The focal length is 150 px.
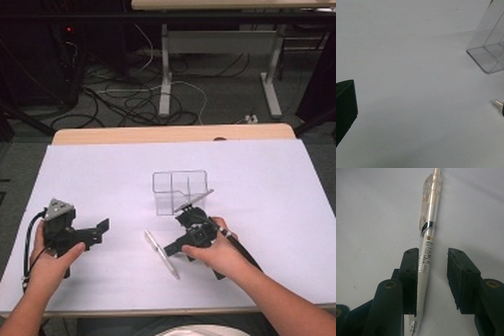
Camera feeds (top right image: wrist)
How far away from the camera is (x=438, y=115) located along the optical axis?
0.586 ft

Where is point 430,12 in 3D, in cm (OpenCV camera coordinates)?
(2.3, -15.4, 32.7)

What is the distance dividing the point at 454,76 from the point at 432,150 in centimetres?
11.1

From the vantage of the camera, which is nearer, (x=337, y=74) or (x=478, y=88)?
(x=337, y=74)

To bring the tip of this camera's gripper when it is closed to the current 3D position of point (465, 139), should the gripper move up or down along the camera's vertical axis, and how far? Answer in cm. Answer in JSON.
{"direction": "down", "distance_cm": 5.9}

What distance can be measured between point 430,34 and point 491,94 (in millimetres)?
146

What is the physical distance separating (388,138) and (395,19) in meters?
0.224

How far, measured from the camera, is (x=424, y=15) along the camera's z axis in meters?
0.315

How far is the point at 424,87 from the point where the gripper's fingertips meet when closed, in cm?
8.9

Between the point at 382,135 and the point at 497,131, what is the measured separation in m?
0.132

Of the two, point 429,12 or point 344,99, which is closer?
point 344,99

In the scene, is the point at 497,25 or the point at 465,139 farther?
the point at 497,25

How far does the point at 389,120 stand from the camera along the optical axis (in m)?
0.165

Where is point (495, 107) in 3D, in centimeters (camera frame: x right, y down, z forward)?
(9.9, 3.1, 20.0)

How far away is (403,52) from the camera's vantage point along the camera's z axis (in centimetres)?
23.4

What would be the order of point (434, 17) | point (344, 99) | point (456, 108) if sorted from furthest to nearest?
point (434, 17) > point (456, 108) > point (344, 99)

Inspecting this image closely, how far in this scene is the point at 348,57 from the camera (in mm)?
209

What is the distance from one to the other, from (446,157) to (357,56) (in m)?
0.172

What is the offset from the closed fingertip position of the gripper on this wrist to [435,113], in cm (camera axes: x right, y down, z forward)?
(0.8, 3.3, 6.7)

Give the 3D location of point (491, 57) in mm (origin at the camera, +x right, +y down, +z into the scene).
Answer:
(103, -38, 220)

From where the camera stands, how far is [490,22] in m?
0.205

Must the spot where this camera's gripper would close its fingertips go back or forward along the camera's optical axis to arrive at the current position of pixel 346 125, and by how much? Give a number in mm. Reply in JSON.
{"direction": "back", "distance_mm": 32}

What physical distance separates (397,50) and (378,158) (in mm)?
155

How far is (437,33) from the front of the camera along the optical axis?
11.15 inches

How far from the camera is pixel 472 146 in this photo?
16.3 cm

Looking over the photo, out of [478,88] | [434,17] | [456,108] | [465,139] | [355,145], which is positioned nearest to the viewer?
[355,145]

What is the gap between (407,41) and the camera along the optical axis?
0.827ft
